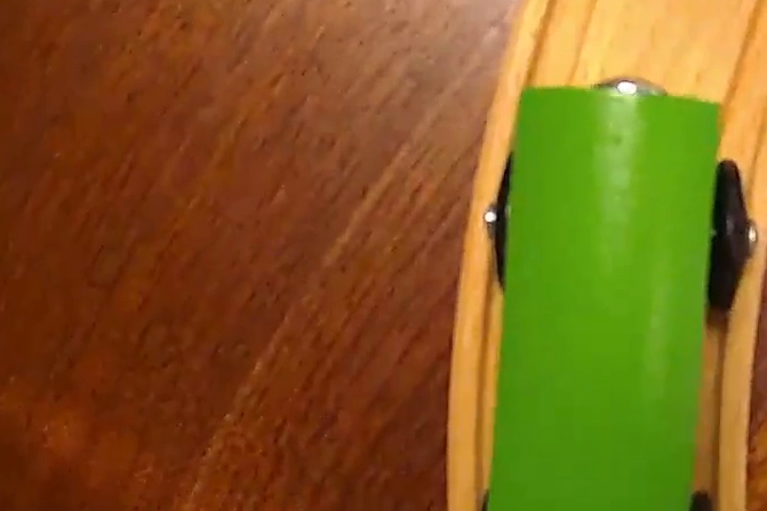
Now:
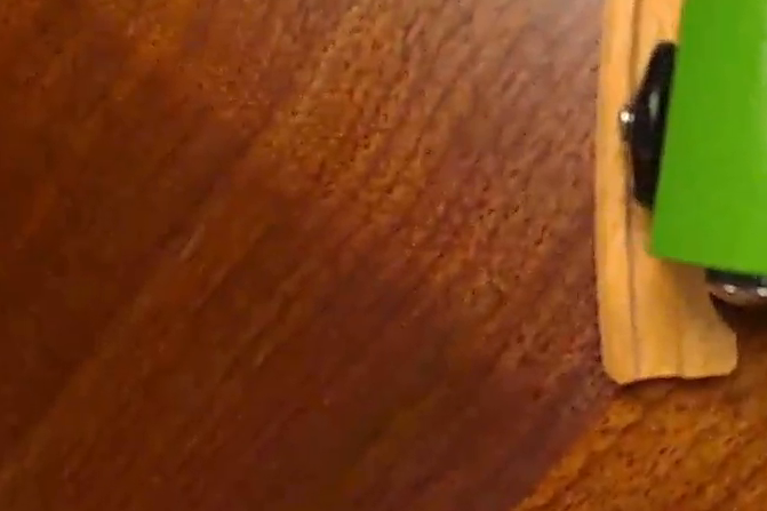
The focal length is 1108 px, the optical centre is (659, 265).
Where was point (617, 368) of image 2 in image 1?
out of view
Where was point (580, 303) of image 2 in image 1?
out of view
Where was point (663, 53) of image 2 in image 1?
out of view
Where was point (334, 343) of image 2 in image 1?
out of view
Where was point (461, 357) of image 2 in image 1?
out of view
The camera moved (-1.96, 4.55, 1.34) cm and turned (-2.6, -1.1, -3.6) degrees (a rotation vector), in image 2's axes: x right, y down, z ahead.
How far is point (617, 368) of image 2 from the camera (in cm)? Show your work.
Same point in image 1: out of view, so can't triangulate
Estimated depth ≈ 13.9 cm
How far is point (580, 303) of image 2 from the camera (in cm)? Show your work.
Same point in image 1: out of view, so can't triangulate
Estimated depth ≈ 14.9 cm
